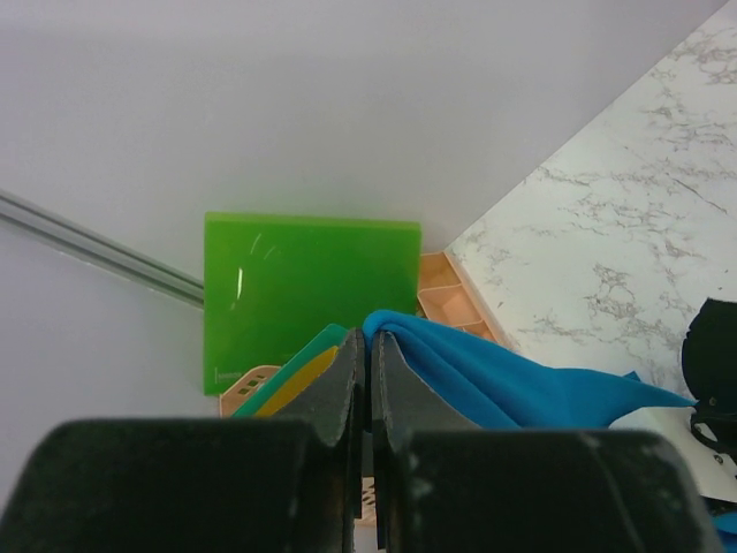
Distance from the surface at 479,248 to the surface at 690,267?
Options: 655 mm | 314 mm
314 mm

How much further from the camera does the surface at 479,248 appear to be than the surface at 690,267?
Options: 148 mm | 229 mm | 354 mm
229 mm

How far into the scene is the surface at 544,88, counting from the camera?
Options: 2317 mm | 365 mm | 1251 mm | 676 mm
676 mm

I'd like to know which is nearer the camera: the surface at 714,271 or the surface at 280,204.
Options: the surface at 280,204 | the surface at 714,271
the surface at 714,271

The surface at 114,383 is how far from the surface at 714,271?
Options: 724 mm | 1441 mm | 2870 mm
724 mm

